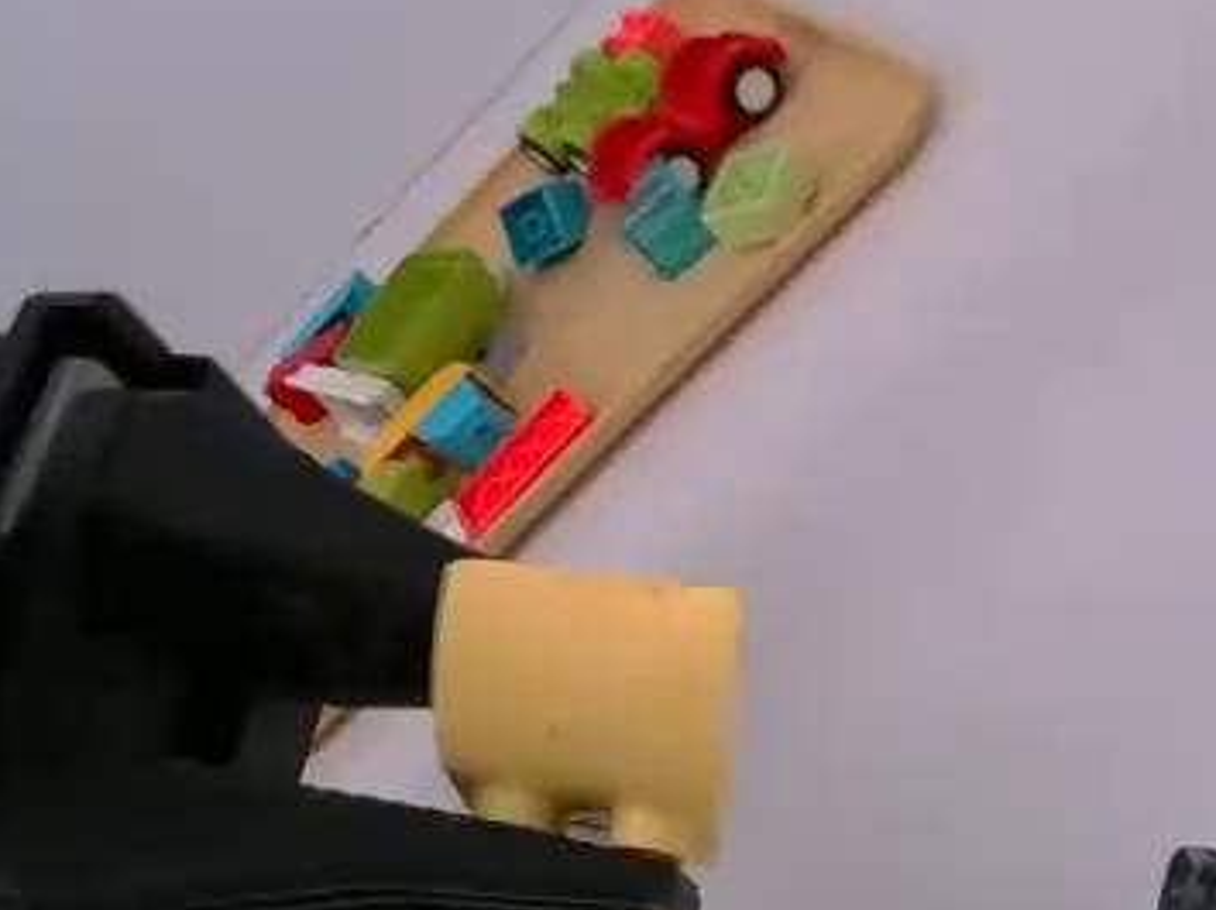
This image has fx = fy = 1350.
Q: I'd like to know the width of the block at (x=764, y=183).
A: About 4.2 centimeters.
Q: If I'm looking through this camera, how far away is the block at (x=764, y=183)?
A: Roughly 49.1 centimeters.
